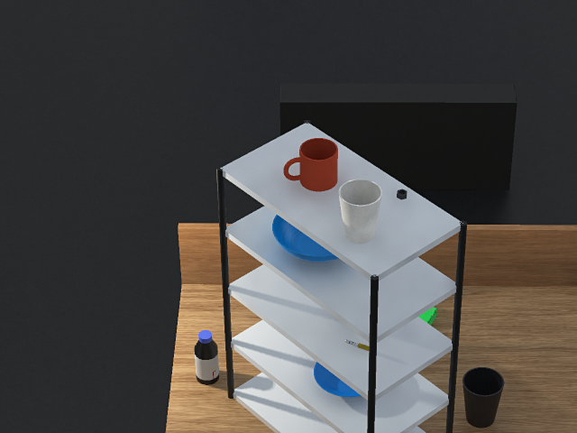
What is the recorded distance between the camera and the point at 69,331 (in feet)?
16.88

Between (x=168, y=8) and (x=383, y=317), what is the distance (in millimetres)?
3568

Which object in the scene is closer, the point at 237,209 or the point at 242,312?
the point at 242,312

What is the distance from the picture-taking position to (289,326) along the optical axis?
11.329 ft

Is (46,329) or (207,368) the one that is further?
(46,329)

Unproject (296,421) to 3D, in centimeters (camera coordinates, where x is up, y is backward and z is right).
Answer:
(-45.2, -367.6, 1.7)

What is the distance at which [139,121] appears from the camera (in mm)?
6001

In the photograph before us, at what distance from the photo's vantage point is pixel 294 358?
3.60 m

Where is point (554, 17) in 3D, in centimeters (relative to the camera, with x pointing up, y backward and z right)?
(77.5, -650.1, 103.9)

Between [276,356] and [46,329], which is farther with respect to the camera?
[46,329]

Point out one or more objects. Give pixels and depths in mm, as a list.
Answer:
- bottle (206, 359): 3740 mm

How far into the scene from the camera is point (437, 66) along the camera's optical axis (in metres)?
6.25

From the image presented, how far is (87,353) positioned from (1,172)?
98.4cm

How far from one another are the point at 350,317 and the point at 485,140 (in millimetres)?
2390

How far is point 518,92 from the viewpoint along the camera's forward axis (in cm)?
611.0

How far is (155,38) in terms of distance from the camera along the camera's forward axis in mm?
6424

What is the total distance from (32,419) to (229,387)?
1.29m

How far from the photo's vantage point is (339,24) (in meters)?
6.48
